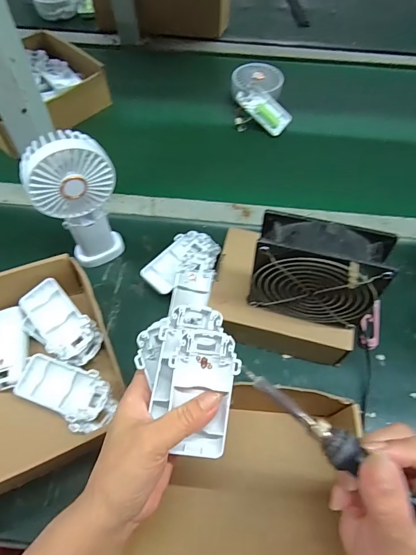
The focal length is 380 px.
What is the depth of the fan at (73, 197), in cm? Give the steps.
Edge pixels: (47, 134), (111, 261)
Real size ≈ 16.5 cm
Size in pixels = √((111 − 47)² + (261 − 134)²) = 142 px
Distance from the camera = focal length × real size / size in pixels = 380 × 16.5 / 142 = 44.2 cm
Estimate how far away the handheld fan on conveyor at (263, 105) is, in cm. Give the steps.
Edge pixels: (269, 64), (270, 135)
Real size ≈ 12.7 cm
Size in pixels = √((270 − 269)² + (135 − 64)²) = 71 px
Distance from the camera = focal length × real size / size in pixels = 380 × 12.7 / 71 = 68.0 cm
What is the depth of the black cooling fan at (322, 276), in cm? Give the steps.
Edge pixels: (256, 247), (395, 275)
Real size ≈ 14.1 cm
Size in pixels = √((395 − 256)² + (275 − 247)²) = 142 px
Distance from the camera = focal length × real size / size in pixels = 380 × 14.1 / 142 = 37.7 cm
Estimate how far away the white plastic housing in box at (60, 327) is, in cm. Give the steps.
Edge pixels: (28, 292), (91, 360)
Real size ≈ 10.4 cm
Size in pixels = √((91 − 28)² + (360 − 292)²) = 93 px
Distance from the camera = focal length × real size / size in pixels = 380 × 10.4 / 93 = 42.5 cm
